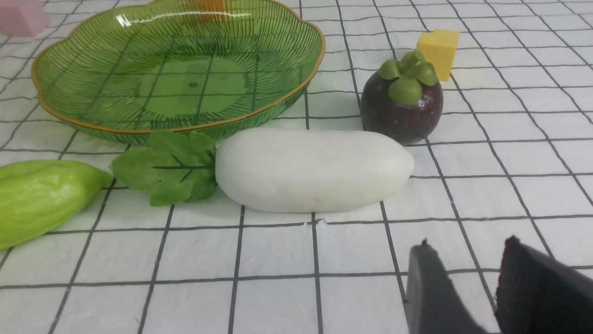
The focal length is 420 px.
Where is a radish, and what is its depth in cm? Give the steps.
Pixel: (287, 170)
Edge pixels: (112, 163), (410, 175)
Size in the image = √((410 − 112)² + (175 − 163)²) = 298 px
True size ≈ 20.0 cm
Depth = focal length × true size / size in the image = 420 × 20.0 / 298 = 28.2 cm
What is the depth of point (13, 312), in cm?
23.4
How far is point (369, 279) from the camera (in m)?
0.247
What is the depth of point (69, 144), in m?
0.347
